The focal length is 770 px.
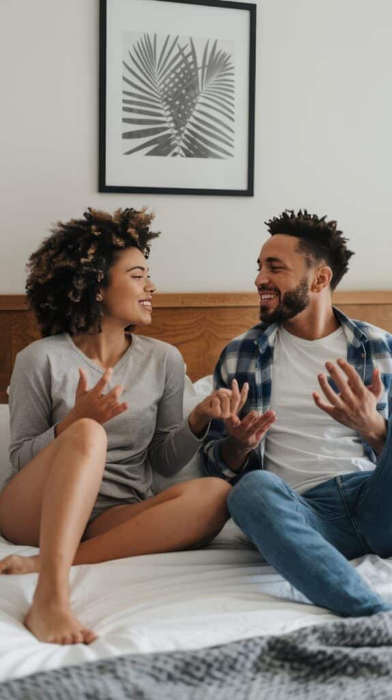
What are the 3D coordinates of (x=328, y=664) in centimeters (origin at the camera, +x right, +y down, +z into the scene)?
(18, 43, 106)

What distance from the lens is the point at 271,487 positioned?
4.89 feet

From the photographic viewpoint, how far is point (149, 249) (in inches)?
77.2

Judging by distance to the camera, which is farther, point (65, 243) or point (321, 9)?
point (321, 9)

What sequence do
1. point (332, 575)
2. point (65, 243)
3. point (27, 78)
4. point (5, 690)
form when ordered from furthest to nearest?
1. point (27, 78)
2. point (65, 243)
3. point (332, 575)
4. point (5, 690)

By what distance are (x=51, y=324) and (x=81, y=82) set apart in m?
0.89

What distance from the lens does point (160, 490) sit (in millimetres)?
1903

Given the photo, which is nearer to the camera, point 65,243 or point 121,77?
point 65,243

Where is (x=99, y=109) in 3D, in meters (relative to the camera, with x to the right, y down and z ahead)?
(-0.30, -0.74, 2.37)

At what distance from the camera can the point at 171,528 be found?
155 centimetres

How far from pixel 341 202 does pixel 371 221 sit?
0.13 m

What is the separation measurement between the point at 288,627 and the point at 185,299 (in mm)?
1343

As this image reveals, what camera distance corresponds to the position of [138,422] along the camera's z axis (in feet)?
5.93

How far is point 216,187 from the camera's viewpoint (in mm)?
2498

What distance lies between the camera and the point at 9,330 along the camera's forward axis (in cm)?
229

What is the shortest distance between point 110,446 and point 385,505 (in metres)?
0.63

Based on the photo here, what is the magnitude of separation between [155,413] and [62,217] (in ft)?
2.69

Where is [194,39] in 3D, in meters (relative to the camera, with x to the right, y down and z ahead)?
(0.00, -0.99, 2.44)

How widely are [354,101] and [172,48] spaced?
2.15 ft

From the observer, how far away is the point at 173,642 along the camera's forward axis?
115 centimetres

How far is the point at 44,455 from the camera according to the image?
59.9 inches

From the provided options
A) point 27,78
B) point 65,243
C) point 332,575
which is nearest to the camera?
point 332,575

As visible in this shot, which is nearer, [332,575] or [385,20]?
[332,575]
